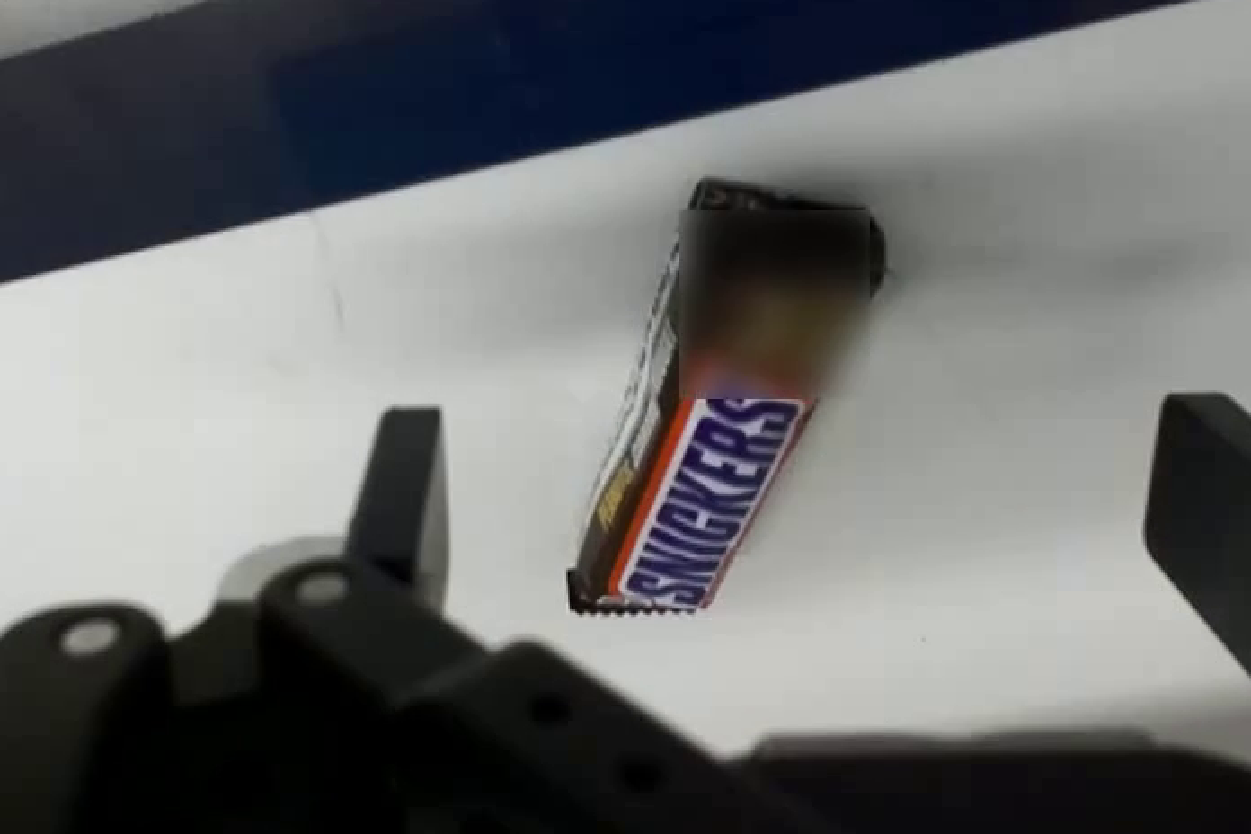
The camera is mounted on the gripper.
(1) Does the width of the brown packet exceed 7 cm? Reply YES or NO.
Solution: NO
